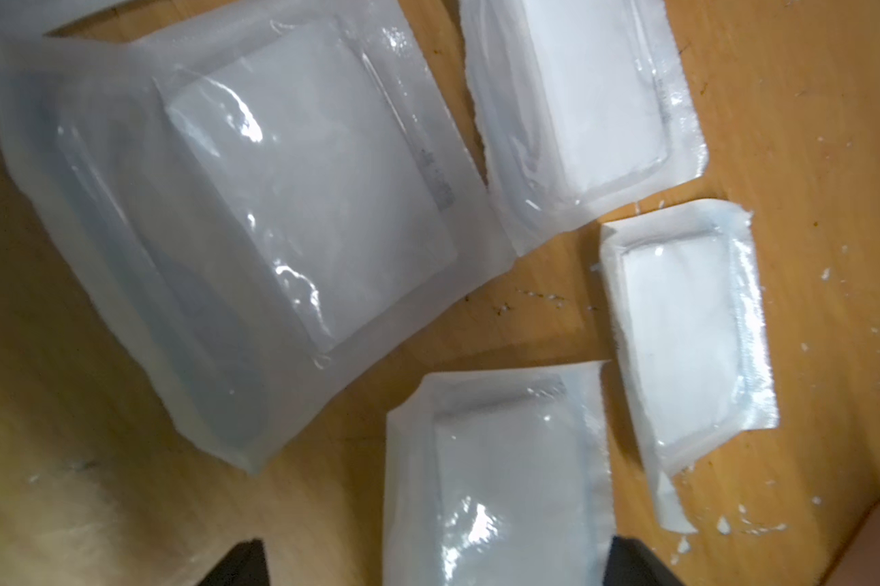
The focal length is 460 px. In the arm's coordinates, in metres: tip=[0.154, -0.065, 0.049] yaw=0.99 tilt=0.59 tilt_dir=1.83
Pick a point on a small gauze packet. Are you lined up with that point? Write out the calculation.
Small gauze packet: pixel (586, 119)
Going straight down, the gripper lands at: (361, 474)
Offset right in the picture ≈ 0.085 m
Offset up in the picture ≈ 0.112 m
Picture right, in the arm's axes = (cos(yaw), sin(yaw)) = (cos(0.99), sin(0.99)) = (0.549, 0.836)
Picture up, in the arm's axes = (-sin(yaw), cos(yaw)) = (-0.836, 0.549)
Move = offset right × picture right + offset up × picture up = 0.085 × (0.549, 0.836) + 0.112 × (-0.836, 0.549) = (-0.047, 0.133) m
Goal = tip + move = (0.154, -0.065) + (-0.047, 0.133) = (0.107, 0.068) m
Distance to move = √((-0.047)² + 0.133²) = 0.141 m
Lined up (within 0.02 m)? 0.141 ≥ 0.02, so no
